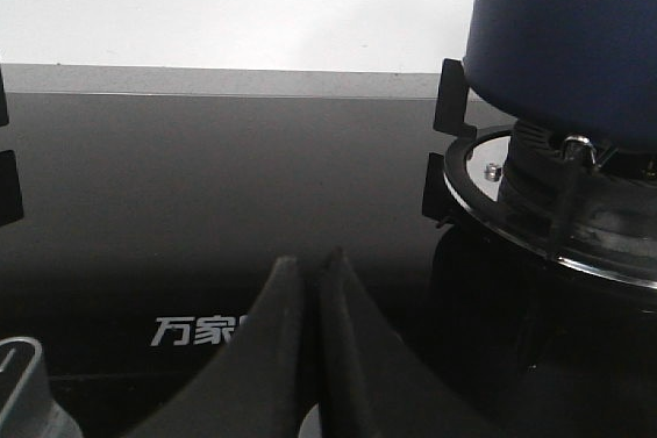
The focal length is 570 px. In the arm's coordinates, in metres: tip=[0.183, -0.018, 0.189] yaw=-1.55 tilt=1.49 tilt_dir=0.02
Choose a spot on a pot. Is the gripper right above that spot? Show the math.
Pot: at (577, 36)
Going straight down, the gripper lands: below the image
Error right in the image ≈ 0.111 m
Error up in the image ≈ 0.143 m
Image right, in the arm's axes = (cos(yaw), sin(yaw)) = (cos(-1.55), sin(-1.55)) = (0.021, -1.000)
Image up, in the arm's axes = (-sin(yaw), cos(yaw)) = (1.000, 0.021)
Move = error right · image right + error up · image up = 0.111 · (0.021, -1.000) + 0.143 · (1.000, 0.021) = (0.145, -0.108) m
Target = tip + move = (0.183, -0.018) + (0.145, -0.108) = (0.328, -0.126) m
Distance to move = √(0.145² + (-0.108)²) = 0.181 m
Lined up (within 0.02 m)? 0.181 ≥ 0.02, so no
